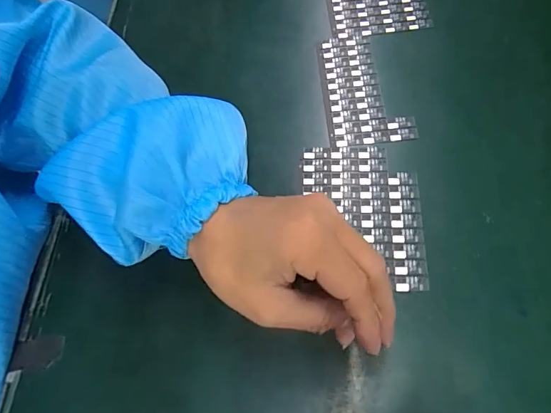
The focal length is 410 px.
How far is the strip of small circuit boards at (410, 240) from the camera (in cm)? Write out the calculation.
Edges: (401, 172), (412, 292)
Physical size ≈ 8.1 cm
Apparent size = √((412 - 401)² + (292 - 172)²) = 121 px
Distance = focal length · physical size / apparent size = 410 · 8.1 / 121 = 27.4 cm
